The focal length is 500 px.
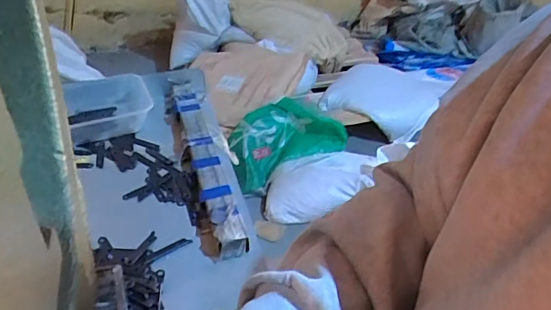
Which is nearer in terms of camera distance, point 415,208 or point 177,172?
point 415,208

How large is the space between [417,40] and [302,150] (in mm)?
1309

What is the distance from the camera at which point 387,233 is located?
1.232 feet

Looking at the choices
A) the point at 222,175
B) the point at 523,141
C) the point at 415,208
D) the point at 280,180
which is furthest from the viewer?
the point at 280,180

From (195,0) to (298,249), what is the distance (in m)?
2.122

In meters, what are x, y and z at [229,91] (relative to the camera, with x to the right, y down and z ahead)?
(-0.190, -0.266, 2.077)

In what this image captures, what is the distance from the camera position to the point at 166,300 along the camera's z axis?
16.67 inches

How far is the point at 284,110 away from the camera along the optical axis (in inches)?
76.79

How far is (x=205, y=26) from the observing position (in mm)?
2466

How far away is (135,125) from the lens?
25.77 inches

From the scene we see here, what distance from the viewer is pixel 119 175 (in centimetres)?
57.5

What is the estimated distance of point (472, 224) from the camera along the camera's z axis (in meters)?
0.290

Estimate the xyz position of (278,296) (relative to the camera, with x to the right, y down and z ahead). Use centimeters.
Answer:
(0.2, 10.0, 35.3)

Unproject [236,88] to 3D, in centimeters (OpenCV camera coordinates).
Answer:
(-16.2, -27.5, 207.4)

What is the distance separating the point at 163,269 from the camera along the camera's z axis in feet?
1.473

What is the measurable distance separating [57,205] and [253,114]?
1.760 meters

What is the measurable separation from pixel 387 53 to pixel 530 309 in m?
2.517

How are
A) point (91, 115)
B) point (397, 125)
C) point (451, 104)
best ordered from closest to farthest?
point (451, 104) < point (91, 115) < point (397, 125)

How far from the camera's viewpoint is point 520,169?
0.868 feet

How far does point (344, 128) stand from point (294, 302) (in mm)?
1710

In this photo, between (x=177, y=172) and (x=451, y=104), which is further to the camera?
(x=177, y=172)

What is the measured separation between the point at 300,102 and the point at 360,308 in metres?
1.696

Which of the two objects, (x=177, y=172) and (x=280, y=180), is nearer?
(x=177, y=172)
